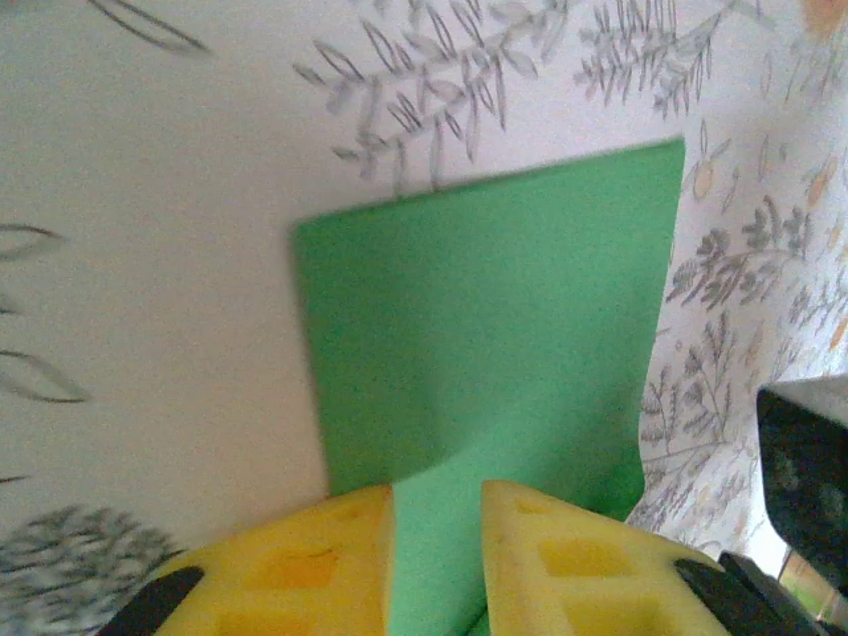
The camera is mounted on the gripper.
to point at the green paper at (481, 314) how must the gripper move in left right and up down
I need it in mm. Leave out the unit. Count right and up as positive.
[8, 32]
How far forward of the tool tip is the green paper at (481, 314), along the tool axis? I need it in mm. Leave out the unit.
15
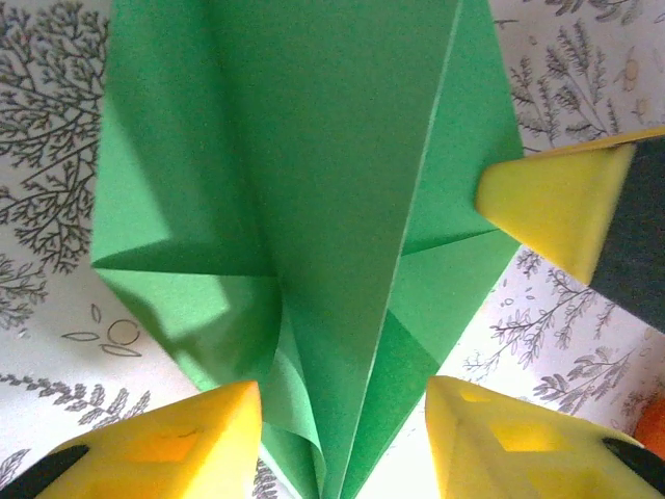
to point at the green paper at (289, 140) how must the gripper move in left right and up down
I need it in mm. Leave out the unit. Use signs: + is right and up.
[-12, 54]
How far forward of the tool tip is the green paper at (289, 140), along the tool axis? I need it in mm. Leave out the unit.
23
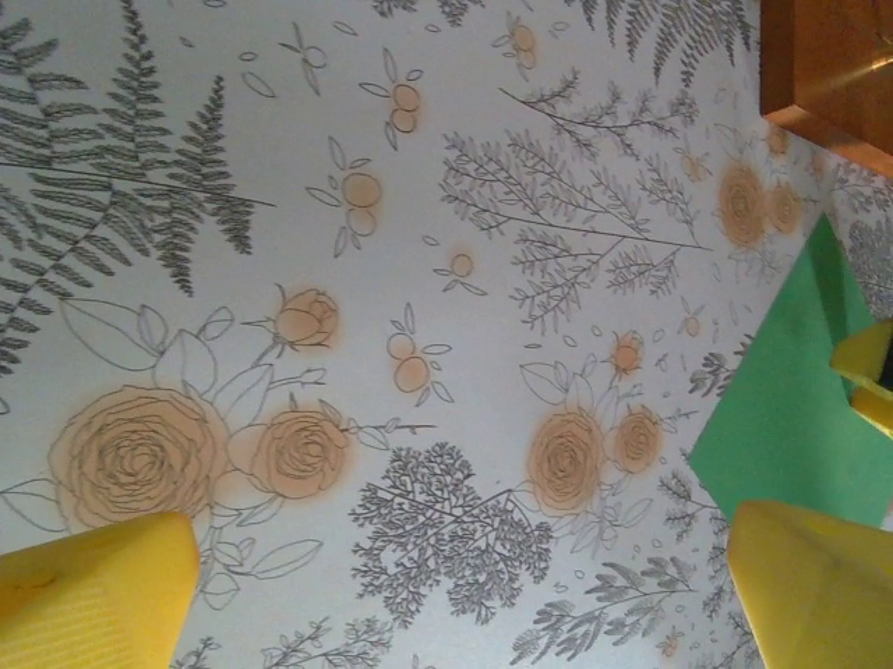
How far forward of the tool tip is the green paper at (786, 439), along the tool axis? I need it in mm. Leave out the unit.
177
